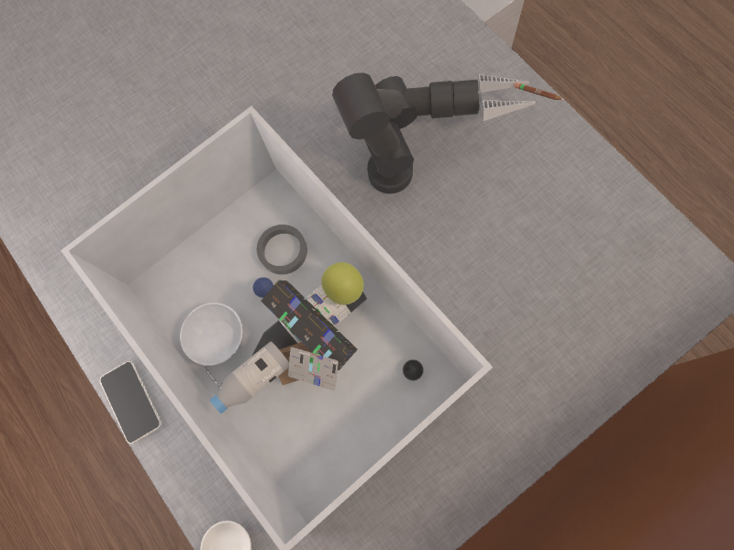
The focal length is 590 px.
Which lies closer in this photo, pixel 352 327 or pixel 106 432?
pixel 352 327

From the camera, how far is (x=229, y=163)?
3.607ft

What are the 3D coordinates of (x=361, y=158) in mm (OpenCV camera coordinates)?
(-11, -244, 1230)

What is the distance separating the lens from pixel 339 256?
117.0 cm

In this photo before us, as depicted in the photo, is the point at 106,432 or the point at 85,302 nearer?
the point at 85,302

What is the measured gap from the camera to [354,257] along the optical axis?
116.8 cm

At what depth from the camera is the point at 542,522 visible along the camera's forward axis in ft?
3.917

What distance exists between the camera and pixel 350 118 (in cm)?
91.5

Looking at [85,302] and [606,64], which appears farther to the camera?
[606,64]

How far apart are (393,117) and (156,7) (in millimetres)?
678

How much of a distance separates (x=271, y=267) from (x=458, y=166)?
43.3 centimetres

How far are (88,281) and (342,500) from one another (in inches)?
20.90

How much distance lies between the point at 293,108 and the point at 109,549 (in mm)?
1344

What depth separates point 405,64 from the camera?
50.63 inches

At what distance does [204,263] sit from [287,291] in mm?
295

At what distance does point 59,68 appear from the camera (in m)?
1.338

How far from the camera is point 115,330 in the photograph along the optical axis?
3.800 ft

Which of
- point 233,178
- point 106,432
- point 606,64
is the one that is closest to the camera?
point 233,178

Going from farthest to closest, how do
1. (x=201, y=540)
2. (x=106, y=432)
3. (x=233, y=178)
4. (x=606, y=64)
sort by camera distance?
(x=606, y=64) → (x=106, y=432) → (x=233, y=178) → (x=201, y=540)

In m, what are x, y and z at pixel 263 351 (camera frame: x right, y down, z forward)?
(-0.169, 0.126, 0.969)

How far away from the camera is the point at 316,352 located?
3.118 ft

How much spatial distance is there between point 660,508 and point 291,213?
81.6 centimetres

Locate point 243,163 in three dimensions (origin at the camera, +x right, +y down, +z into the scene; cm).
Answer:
(-23.7, -21.4, 113.1)
